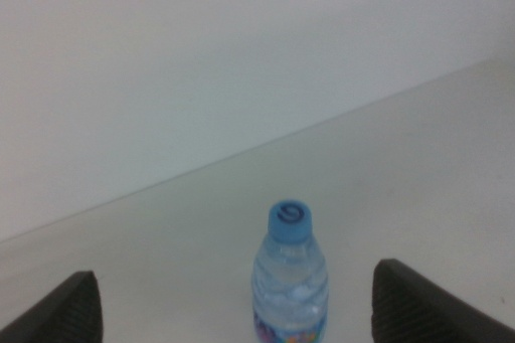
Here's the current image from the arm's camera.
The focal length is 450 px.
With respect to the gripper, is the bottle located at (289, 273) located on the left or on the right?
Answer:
For the bottle located at (289, 273), it's right.
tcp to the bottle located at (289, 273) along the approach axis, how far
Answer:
211 millimeters along the approach axis.
